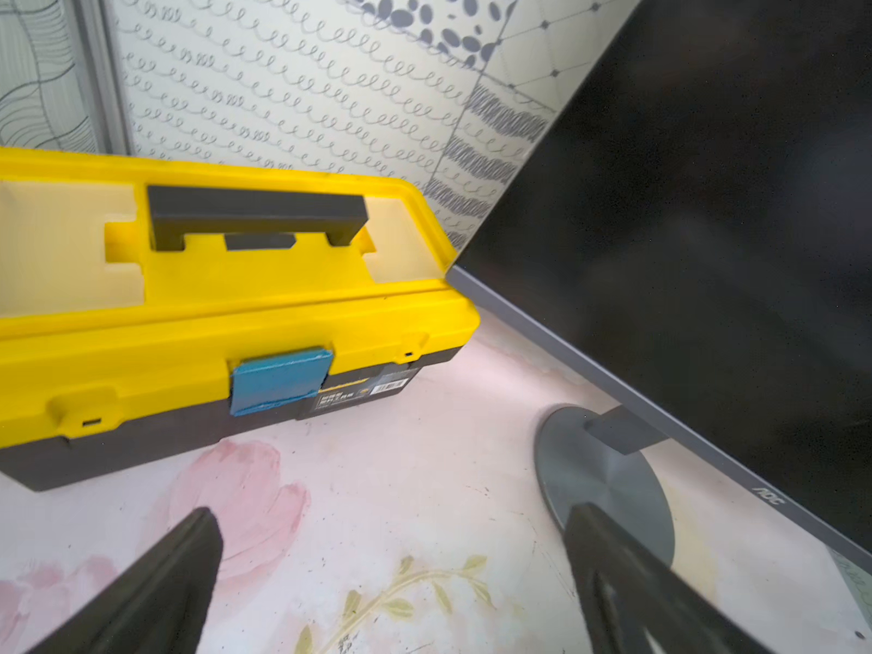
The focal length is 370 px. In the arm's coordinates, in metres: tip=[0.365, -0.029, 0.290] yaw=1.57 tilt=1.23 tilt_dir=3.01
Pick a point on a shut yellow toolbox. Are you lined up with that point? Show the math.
Shut yellow toolbox: at (161, 294)
Spot straight below the gripper: (277, 625)
Gap right in the picture ≈ -0.111 m
Gap up in the picture ≈ 0.123 m
Picture right, in the arm's axes = (cos(yaw), sin(yaw)) = (cos(1.57), sin(1.57)) = (0.001, 1.000)
Picture up, in the arm's axes = (-sin(yaw), cos(yaw)) = (-1.000, 0.001)
Move = gap right × picture right + gap up × picture up = -0.111 × (0.001, 1.000) + 0.123 × (-1.000, 0.001) = (-0.123, -0.111) m
New position = tip + move = (0.365, -0.029) + (-0.123, -0.111) = (0.242, -0.140) m
Distance to move = √((-0.123)² + (-0.111)²) = 0.166 m
Lined up (within 0.02 m)? 0.166 ≥ 0.02, so no
